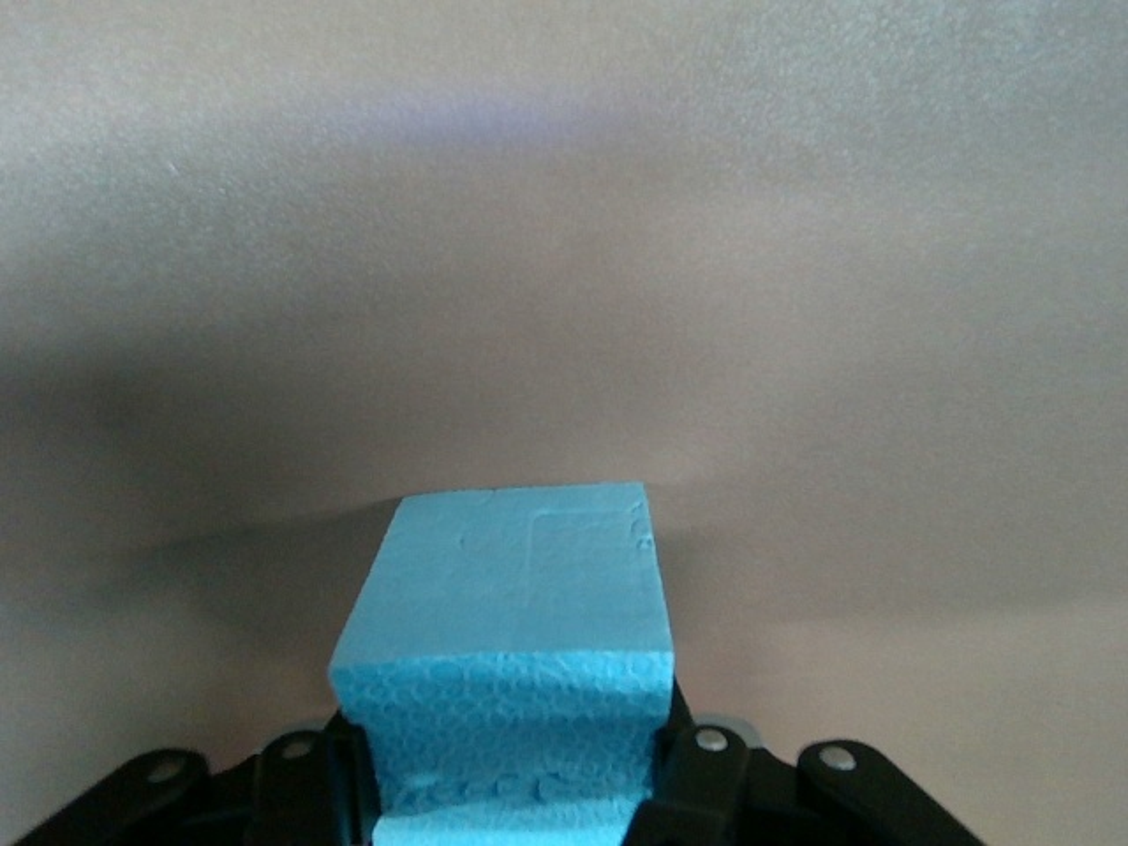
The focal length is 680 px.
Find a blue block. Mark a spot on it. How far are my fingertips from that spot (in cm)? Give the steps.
Where the fingertips would meet: pixel (523, 674), depth ~ 16.4 cm
Blue block: pixel (503, 665), depth ~ 11.1 cm
Forward = object depth - fingertip depth = 11.1 - 16.4 = -5.3 cm
Right of the fingertips ~ 0.0 cm
Down from the fingertips ~ -2.1 cm
Total distance = sqrt(forward**2 + right**2 + down**2) = sqrt((-5.3)**2 + 0.0**2 + (-2.1)**2) = 5.7 cm
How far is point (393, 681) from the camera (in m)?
0.112
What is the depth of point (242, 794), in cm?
10.7
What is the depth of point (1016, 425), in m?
0.156
